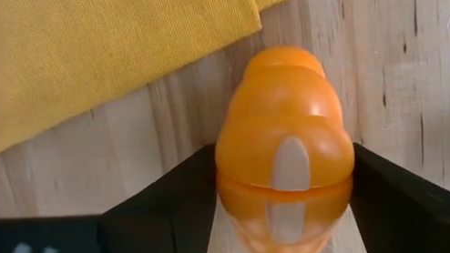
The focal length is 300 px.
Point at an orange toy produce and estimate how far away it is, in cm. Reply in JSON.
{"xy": [283, 146], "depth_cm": 7.8}
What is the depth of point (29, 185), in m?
0.113
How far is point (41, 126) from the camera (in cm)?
9.9
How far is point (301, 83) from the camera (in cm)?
8.4
